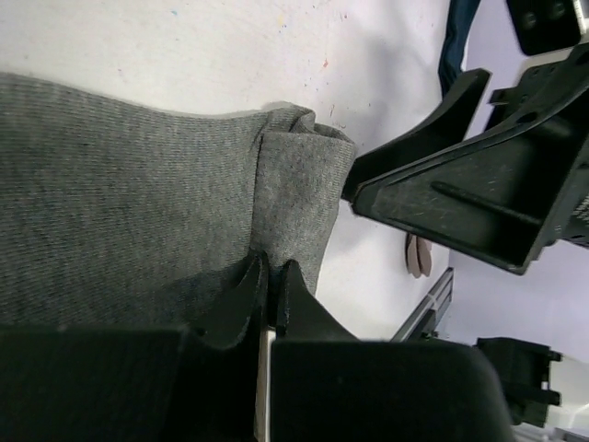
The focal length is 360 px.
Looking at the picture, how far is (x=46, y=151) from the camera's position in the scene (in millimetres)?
93

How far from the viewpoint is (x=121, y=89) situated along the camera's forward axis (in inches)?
4.32

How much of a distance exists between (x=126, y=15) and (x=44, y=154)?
5.0 centimetres

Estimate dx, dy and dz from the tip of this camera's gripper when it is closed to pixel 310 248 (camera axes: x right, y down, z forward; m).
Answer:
(0.014, -0.007, 0.011)

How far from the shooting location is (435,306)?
585mm

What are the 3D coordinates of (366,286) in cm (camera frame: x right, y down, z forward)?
(6.3, 5.5, 31.0)

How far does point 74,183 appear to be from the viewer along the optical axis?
10.0cm

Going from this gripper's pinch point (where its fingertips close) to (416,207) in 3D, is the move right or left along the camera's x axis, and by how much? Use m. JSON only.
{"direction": "right", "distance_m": 0.059}

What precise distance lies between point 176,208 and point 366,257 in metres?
0.203

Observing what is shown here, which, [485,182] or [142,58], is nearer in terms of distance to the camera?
[142,58]

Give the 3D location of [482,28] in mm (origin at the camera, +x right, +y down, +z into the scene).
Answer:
(325, -334, 610)

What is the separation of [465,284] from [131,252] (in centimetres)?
70.9

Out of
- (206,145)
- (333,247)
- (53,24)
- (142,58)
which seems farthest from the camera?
(333,247)

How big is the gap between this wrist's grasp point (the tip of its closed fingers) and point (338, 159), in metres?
0.051

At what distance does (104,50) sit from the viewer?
10.4 cm

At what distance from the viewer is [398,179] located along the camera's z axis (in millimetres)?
153

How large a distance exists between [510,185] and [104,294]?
16.5 cm

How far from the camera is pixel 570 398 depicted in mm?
348

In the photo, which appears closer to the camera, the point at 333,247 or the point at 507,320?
the point at 333,247

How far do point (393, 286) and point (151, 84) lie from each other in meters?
0.325

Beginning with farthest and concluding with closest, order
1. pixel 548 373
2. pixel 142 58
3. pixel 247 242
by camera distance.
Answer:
pixel 548 373
pixel 247 242
pixel 142 58

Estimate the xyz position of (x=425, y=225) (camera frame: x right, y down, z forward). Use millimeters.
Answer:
(58, 1, 158)

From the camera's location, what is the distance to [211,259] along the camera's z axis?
0.490ft

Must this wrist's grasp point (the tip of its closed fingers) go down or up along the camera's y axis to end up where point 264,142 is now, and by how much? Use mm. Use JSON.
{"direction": "up", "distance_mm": 54}

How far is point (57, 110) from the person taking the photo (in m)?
0.094

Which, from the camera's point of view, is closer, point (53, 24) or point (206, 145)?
point (53, 24)

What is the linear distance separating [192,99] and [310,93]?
8.7 cm
